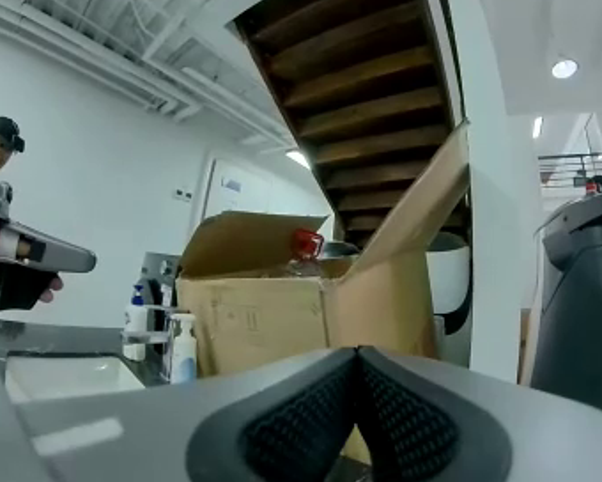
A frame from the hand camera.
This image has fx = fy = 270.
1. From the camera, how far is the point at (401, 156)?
About 1.92 m.
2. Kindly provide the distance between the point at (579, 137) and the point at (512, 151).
About 6.40 m.
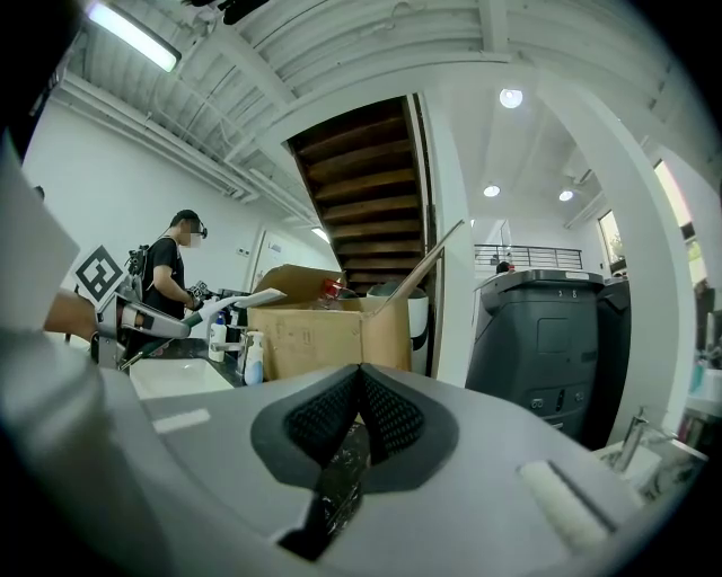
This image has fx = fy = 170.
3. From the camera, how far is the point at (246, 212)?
About 2.30 m.
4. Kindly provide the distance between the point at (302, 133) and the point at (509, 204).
About 5.75 m.
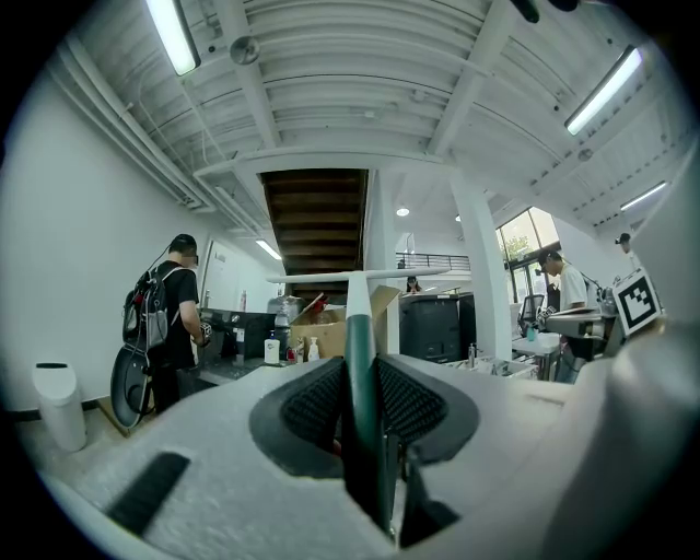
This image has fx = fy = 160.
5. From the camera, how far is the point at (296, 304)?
About 2.16 m.
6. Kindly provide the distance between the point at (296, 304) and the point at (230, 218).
About 1.88 m.
